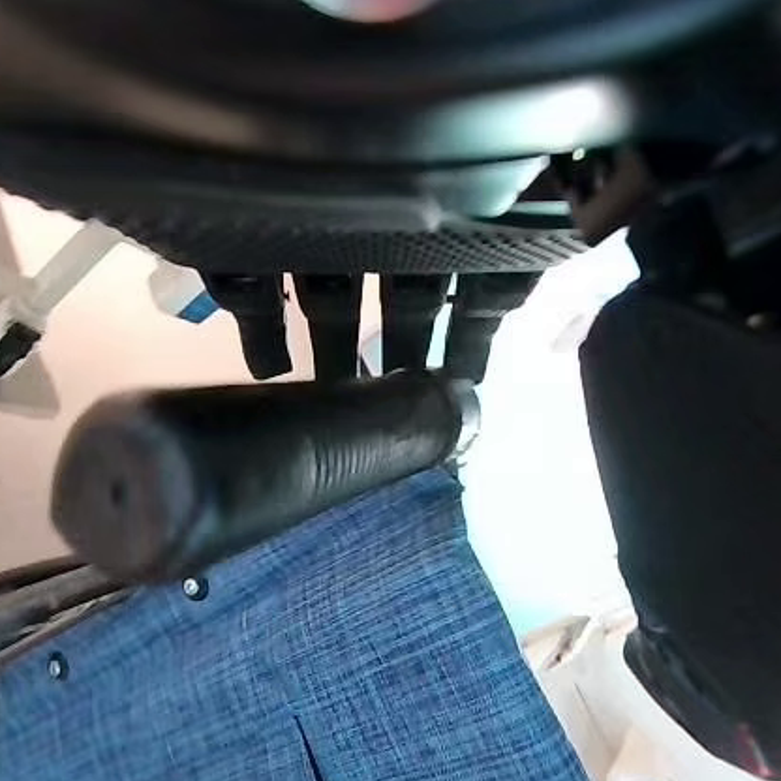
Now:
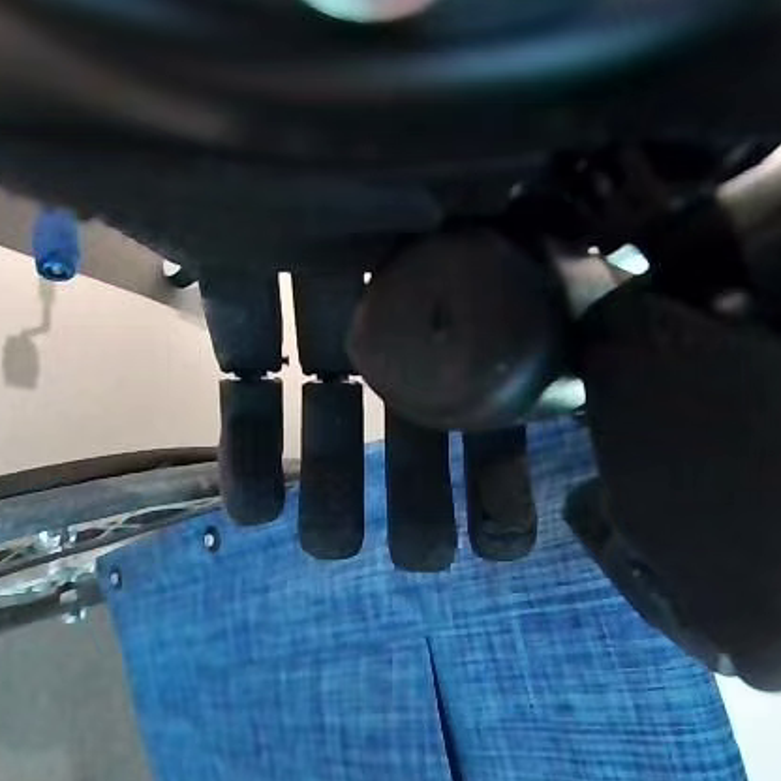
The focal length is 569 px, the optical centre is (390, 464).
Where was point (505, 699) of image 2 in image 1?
[376, 759]
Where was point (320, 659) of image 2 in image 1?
[195, 768]
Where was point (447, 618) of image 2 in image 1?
[310, 693]
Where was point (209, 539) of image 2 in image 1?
[55, 667]
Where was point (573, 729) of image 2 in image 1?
[437, 771]
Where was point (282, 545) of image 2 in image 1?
[136, 655]
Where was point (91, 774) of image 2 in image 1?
out of view
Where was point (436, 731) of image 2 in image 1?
out of view
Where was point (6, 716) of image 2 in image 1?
out of view
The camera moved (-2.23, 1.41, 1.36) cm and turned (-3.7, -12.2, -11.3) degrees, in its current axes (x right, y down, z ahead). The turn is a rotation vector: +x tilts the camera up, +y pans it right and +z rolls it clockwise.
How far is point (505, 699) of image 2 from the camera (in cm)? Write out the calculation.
Same point in image 1: (376, 759)
Lens distortion: small
Corrected for the turn = (376, 759) rotated by (3.7, 12.2, 11.3) degrees = (443, 719)
Disparity in x = 443 - 505 = -62 px
Pixels from centre = 443 - 390 = 53 px
Depth = (focal length * move right - pixels from centre * move ahead) / disparity = (569 * (-2.23) - 53 * 1.36) / (-62) = (-1268.87 - 72.08) / (-62) = -1340.95 / (-62) = 21.6 cm
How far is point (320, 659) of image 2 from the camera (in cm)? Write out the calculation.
Same point in image 1: (195, 768)
Lens distortion: small
Corrected for the turn = (195, 768) rotated by (3.7, 12.2, 11.3) degrees = (279, 679)
Disparity in x = 279 - 320 = -41 px
Pixels from centre = 279 - 390 = -111 px
Depth = (focal length * move right - pixels from centre * move ahead) / disparity = (569 * (-2.23) - (-111) * 1.36) / (-41) = (-1268.87 - (-150.96)) / (-41) = -1117.91 / (-41) = 27.3 cm
